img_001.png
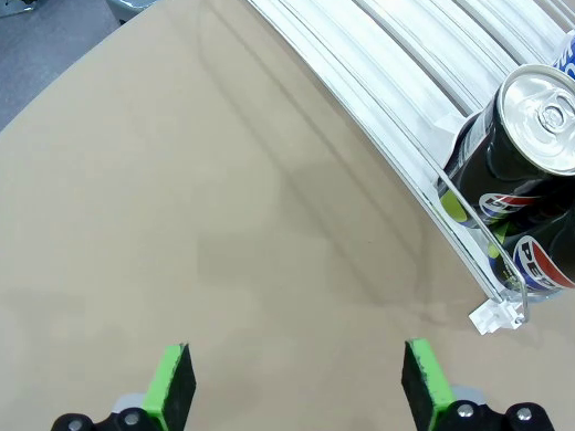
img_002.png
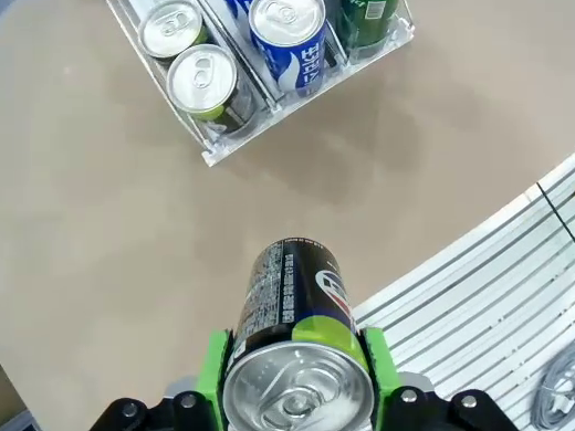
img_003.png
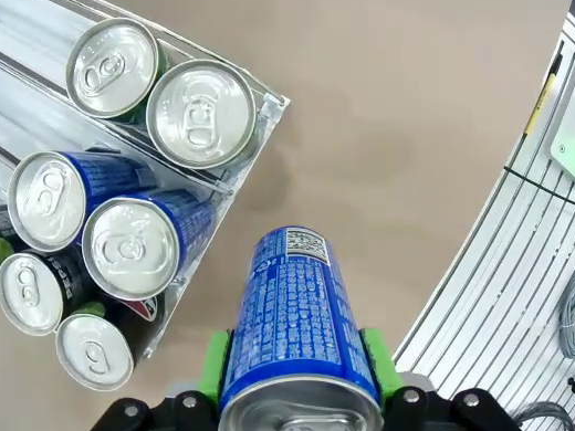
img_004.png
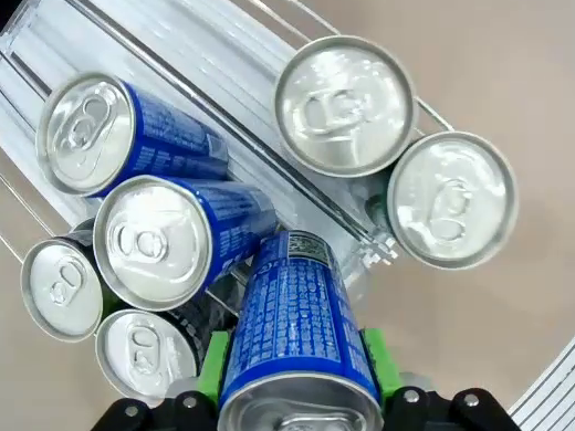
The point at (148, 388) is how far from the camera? approximately 0.174 m
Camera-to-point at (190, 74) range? approximately 0.271 m
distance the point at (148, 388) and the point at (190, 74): approximately 0.210 m
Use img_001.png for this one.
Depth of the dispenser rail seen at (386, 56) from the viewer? approximately 0.277 m
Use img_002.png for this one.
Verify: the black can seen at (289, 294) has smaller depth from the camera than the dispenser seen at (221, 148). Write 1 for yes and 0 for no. 1
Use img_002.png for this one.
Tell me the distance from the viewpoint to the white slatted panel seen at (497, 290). approximately 0.503 m
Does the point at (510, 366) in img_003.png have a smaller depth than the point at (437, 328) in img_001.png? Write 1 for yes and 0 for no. 0
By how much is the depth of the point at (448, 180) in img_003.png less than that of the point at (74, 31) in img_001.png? 1.145 m
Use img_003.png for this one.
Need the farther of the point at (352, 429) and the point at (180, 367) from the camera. the point at (180, 367)
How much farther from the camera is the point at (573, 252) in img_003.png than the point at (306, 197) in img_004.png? 0.221 m
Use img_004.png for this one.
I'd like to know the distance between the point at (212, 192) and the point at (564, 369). approximately 0.531 m
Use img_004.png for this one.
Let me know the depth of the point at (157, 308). approximately 0.149 m
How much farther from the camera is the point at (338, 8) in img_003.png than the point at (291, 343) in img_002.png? 0.196 m
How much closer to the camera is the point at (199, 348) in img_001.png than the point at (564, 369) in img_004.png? 0.162 m
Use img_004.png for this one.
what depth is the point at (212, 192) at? approximately 0.164 m
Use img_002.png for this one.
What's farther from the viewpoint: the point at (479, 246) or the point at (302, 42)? the point at (479, 246)
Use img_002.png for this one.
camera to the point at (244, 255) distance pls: approximately 0.398 m
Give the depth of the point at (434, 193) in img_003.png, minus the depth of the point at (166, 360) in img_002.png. -0.073 m
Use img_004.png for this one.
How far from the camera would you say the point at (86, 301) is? approximately 0.171 m
